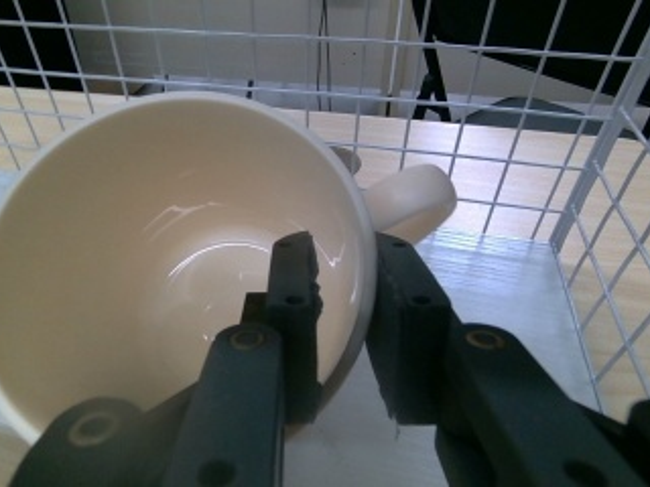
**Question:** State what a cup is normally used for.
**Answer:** Holding drinks

**Question:** closest to cam between point (267, 55) and the cream cup near (165, 252)?
**Answer:** The cream cup near (165, 252).

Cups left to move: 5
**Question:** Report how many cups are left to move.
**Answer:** There are 5 cups left to move.

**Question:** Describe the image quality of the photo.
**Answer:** Slightly soft and grainy

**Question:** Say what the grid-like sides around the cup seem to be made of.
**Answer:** Metal wire

**Question:** What's the camera depth reading for the handle near (415, 199)?
**Answer:** ~7.2 in.

